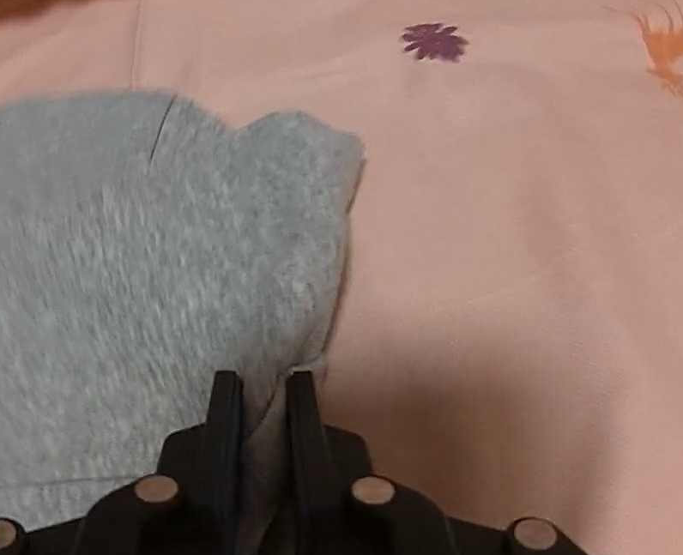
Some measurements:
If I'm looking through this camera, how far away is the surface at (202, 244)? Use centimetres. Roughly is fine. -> 15 cm.
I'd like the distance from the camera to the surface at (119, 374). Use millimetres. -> 132 mm.
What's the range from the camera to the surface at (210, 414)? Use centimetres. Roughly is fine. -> 10 cm.
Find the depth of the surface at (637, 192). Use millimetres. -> 158 mm.
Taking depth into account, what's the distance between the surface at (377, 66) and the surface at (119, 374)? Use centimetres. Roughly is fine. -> 14 cm.
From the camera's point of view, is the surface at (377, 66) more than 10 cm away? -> Yes.
